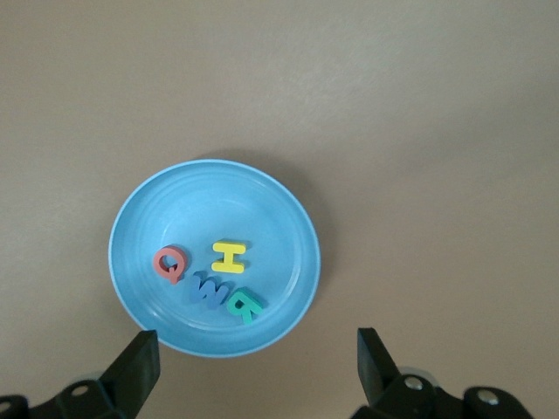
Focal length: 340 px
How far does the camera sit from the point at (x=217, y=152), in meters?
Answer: Roughly 0.319 meters.
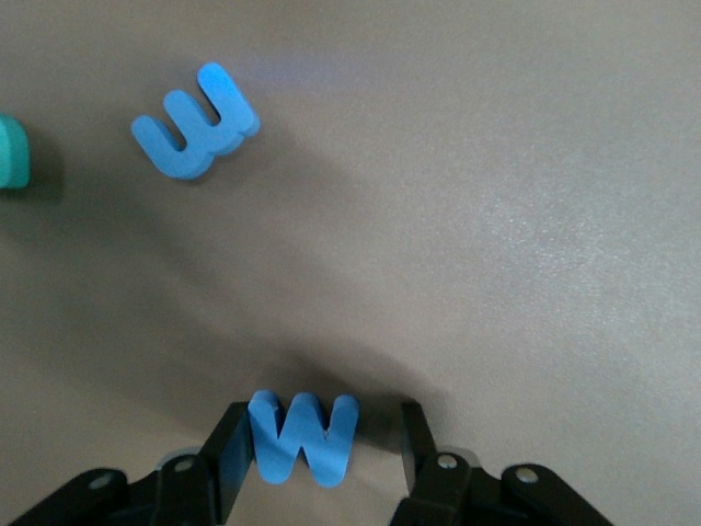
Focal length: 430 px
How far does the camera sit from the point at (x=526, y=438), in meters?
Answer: Roughly 0.154 meters.
